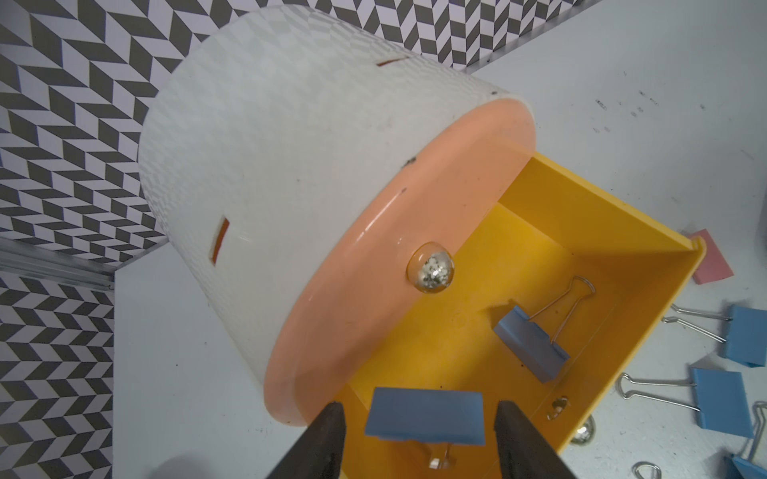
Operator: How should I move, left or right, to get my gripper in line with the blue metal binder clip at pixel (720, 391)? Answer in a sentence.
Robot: I'd say right.
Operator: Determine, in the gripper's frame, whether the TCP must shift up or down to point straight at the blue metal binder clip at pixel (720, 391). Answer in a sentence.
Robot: You'd move down.
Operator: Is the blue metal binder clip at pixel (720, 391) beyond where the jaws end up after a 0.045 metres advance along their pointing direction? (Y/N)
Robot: Y.
